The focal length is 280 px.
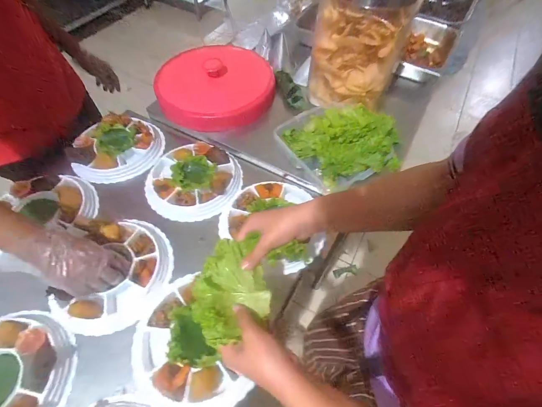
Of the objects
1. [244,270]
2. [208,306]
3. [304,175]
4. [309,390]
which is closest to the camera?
[309,390]

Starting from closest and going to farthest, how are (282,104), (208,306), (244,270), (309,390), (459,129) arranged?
(309,390)
(208,306)
(244,270)
(282,104)
(459,129)

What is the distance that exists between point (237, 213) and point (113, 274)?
26.0cm

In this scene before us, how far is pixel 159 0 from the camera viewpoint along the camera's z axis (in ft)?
7.463

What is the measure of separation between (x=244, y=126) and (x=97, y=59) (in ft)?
1.998

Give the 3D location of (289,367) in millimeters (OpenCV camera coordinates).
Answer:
(20, 178, 304)

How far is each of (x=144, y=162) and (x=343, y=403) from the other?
2.146 feet

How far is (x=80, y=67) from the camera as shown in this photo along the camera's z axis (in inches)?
36.37

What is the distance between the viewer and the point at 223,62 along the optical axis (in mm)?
821

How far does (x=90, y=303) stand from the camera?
1.672ft

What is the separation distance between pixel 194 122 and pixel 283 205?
0.335 m

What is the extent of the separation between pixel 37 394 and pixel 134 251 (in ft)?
0.833

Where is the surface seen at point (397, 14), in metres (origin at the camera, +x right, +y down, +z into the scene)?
(0.265, -0.396, 0.589)

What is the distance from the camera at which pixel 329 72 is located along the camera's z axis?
0.717 metres

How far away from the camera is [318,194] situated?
677 millimetres

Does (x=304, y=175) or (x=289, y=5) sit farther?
(x=289, y=5)

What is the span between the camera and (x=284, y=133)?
0.692m

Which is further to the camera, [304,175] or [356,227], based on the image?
[304,175]

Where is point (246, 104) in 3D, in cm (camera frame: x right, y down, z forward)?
(-6.5, -26.1, 73.8)

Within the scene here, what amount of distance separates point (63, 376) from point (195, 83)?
0.693 meters

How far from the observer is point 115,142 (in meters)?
0.720

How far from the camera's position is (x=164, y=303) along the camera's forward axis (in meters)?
0.507

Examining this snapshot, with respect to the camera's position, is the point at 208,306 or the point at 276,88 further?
the point at 276,88
